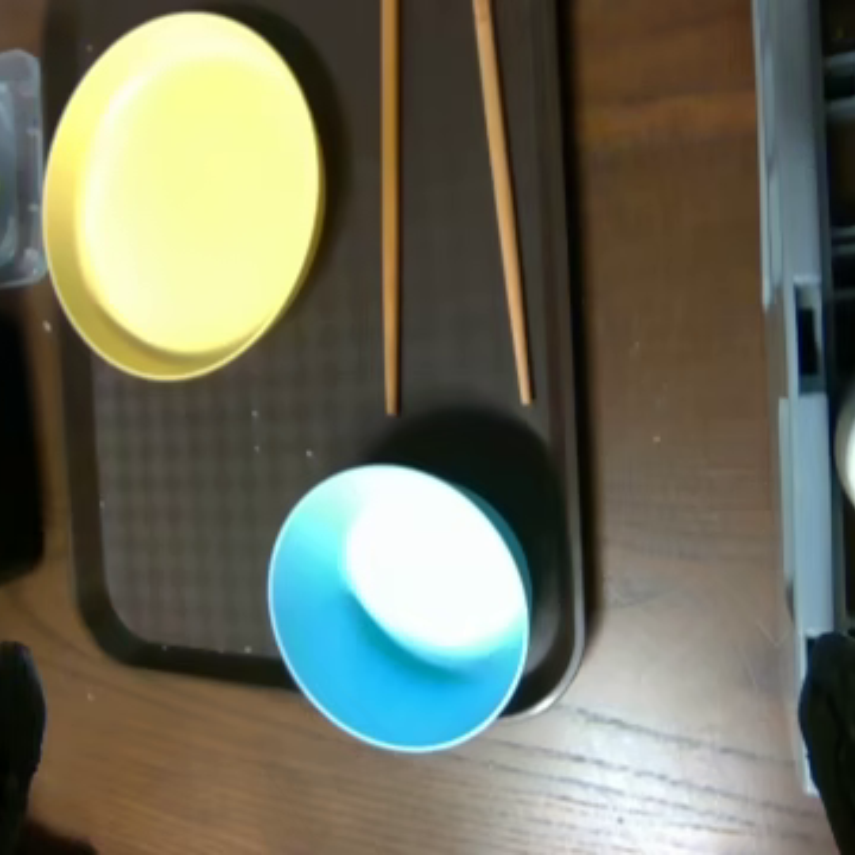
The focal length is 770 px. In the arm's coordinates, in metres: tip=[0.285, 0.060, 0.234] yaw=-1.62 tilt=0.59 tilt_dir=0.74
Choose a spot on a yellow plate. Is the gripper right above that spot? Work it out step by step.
Yellow plate: at (184, 181)
Where the gripper would land: (666, 498)
Offset right in the picture ≈ -0.243 m
Offset up in the picture ≈ 0.156 m
Picture right, in the arm's axes = (cos(yaw), sin(yaw)) = (cos(-1.62), sin(-1.62)) = (-0.049, -0.999)
Picture up, in the arm's axes = (-sin(yaw), cos(yaw)) = (0.999, -0.049)
Move = offset right × picture right + offset up × picture up = -0.243 × (-0.049, -0.999) + 0.156 × (0.999, -0.049) = (0.168, 0.235) m
New position = tip + move = (0.285, 0.060) + (0.168, 0.235) = (0.453, 0.295) m
Length of the move = √(0.168² + 0.235²) = 0.289 m
Lined up (within 0.02 m)? 0.289 ≥ 0.02, so no
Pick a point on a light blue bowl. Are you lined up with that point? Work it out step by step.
Light blue bowl: at (400, 578)
Where the gripper would land: (666, 498)
Offset right in the picture ≈ -0.119 m
Offset up in the picture ≈ -0.044 m
Picture right, in the arm's axes = (cos(yaw), sin(yaw)) = (cos(-1.62), sin(-1.62)) = (-0.049, -0.999)
Picture up, in the arm's axes = (-sin(yaw), cos(yaw)) = (0.999, -0.049)
Move = offset right × picture right + offset up × picture up = -0.119 × (-0.049, -0.999) + (-0.044) × (0.999, -0.049) = (-0.038, 0.121) m
New position = tip + move = (0.285, 0.060) + (-0.038, 0.121) = (0.247, 0.181) m
Length of the move = √((-0.038)² + 0.121²) = 0.127 m
Lined up (within 0.02 m)? 0.127 ≥ 0.02, so no
